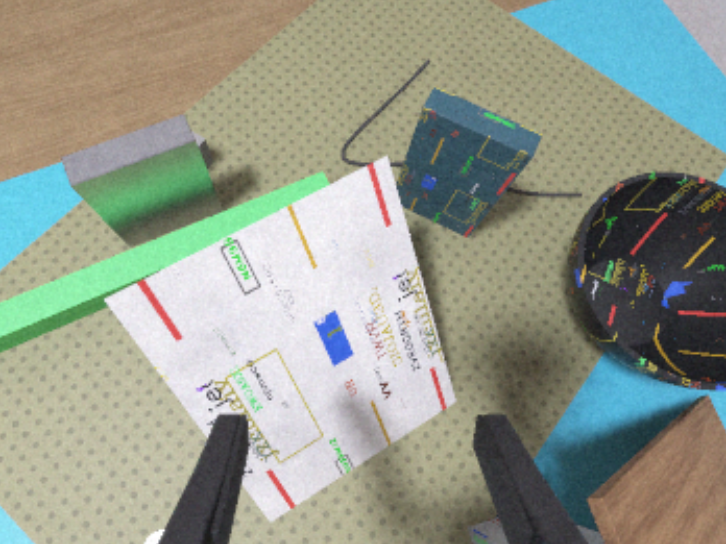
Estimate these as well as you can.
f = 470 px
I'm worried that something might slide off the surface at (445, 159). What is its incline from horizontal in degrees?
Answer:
90
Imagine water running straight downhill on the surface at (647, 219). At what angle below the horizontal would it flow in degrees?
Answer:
60
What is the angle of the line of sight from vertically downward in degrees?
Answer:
20
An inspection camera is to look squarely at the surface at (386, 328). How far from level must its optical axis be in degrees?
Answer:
44
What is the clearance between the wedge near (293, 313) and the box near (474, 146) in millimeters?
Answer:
51
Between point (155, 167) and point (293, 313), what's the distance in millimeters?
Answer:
127
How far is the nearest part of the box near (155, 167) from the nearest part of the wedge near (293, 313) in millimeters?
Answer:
83
